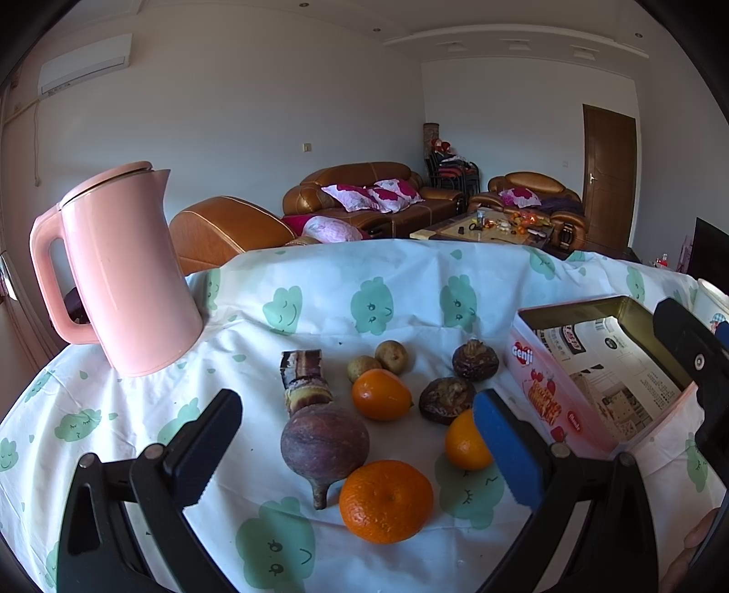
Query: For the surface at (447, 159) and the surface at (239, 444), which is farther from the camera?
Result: the surface at (447, 159)
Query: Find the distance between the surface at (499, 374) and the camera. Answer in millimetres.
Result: approx. 211 mm
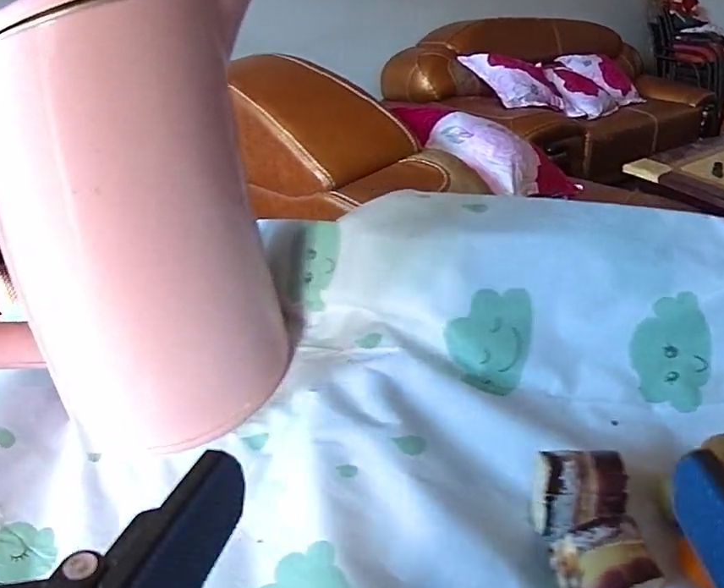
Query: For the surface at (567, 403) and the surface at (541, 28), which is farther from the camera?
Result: the surface at (541, 28)
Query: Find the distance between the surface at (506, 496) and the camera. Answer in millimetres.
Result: approx. 189 mm
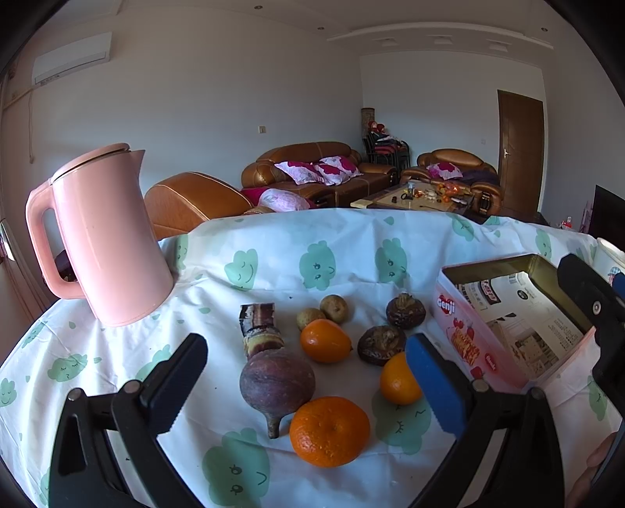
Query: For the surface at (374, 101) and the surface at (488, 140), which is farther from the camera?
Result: the surface at (374, 101)
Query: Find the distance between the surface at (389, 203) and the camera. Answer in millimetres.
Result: approx. 1624 mm
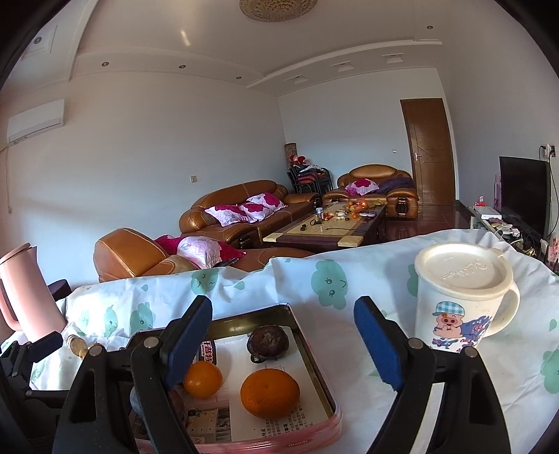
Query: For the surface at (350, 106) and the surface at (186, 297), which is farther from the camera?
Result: the surface at (350, 106)
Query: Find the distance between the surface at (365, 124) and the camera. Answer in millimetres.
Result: approx. 3517 mm
